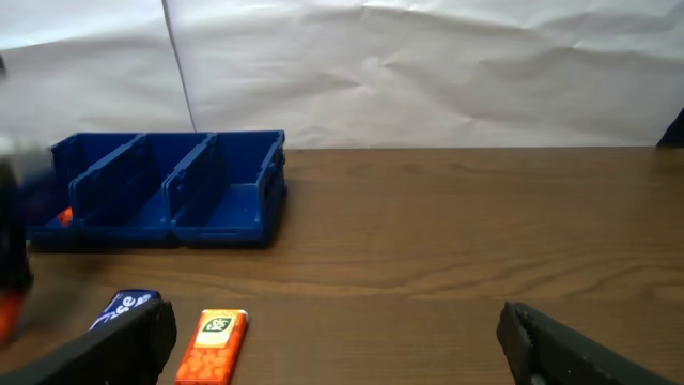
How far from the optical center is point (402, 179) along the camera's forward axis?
52.7 cm

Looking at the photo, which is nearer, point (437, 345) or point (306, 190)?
point (437, 345)

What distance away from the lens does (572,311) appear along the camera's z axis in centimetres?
30.7

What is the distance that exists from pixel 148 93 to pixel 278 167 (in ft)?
1.002

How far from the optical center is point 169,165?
0.499m

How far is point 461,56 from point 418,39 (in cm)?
7.2

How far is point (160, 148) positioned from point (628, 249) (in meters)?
0.589

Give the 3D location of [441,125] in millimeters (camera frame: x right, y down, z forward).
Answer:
(169, -117, 582)

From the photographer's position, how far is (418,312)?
0.309m

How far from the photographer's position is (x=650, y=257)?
366mm

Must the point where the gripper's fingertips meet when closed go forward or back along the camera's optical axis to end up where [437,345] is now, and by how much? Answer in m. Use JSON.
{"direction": "forward", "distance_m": 0.180}

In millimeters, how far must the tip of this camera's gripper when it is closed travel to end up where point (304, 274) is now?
261

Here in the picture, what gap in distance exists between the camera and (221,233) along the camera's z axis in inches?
14.36

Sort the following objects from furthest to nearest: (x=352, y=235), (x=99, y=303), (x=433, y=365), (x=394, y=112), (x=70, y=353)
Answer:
1. (x=394, y=112)
2. (x=352, y=235)
3. (x=99, y=303)
4. (x=433, y=365)
5. (x=70, y=353)

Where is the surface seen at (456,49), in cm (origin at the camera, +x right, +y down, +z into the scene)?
(17.4, -21.8, 52.1)

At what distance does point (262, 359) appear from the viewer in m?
0.271

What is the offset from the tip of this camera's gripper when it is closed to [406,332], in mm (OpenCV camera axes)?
(55, 83, 192)

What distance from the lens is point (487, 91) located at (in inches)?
21.81

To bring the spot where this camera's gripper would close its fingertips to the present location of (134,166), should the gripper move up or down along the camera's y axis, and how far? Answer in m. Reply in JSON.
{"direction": "up", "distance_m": 0.068}

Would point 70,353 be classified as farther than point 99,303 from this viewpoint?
No

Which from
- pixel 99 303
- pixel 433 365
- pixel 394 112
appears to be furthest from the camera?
pixel 394 112

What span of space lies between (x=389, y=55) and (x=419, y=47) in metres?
0.045

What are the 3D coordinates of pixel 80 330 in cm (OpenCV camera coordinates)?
(-22.2, 11.6, 29.7)

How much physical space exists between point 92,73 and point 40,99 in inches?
4.69

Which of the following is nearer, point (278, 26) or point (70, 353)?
point (70, 353)

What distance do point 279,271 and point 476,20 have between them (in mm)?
442

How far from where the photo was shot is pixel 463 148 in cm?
61.1
